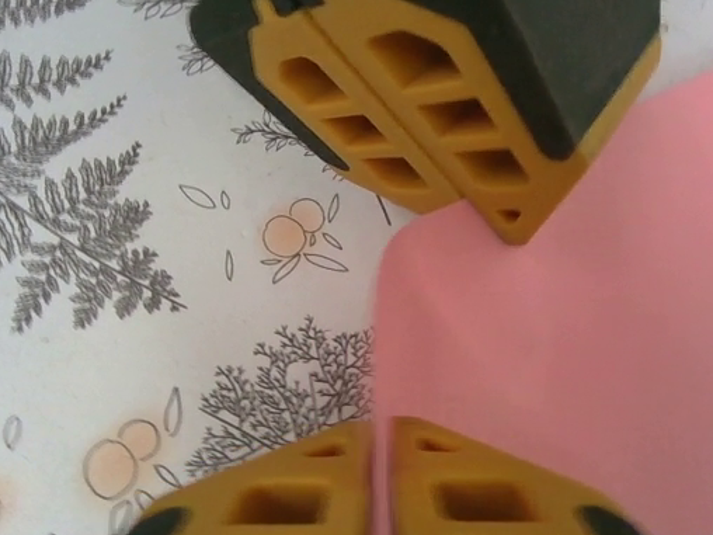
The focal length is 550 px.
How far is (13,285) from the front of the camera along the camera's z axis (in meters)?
0.120

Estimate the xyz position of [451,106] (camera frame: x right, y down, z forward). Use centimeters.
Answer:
(1.4, -2.4, 7.9)

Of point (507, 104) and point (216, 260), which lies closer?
point (507, 104)

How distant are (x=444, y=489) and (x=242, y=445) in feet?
0.193

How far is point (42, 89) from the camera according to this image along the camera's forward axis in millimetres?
130

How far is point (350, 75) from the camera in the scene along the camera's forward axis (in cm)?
7.7

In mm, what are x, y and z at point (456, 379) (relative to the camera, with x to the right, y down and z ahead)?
(22, 25, 123)

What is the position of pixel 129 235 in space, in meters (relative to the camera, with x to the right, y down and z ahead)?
(-0.051, -0.007, 0.125)

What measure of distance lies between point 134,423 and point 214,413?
0.016 meters

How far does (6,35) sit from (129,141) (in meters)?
0.040

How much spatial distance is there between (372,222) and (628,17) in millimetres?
72

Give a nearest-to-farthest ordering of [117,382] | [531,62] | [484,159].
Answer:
[531,62] → [484,159] → [117,382]

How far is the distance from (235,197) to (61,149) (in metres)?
0.041

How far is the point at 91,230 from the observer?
0.125 metres

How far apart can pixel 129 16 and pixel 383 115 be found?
91 millimetres

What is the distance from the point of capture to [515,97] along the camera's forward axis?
0.219 feet

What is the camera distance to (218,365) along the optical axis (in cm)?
12.2

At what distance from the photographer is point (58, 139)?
0.128 metres

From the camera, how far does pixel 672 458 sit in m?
0.127

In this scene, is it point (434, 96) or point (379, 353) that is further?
point (379, 353)

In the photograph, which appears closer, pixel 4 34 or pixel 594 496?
pixel 594 496

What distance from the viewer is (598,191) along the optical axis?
138mm

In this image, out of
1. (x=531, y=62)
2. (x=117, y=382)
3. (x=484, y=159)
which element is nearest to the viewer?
(x=531, y=62)
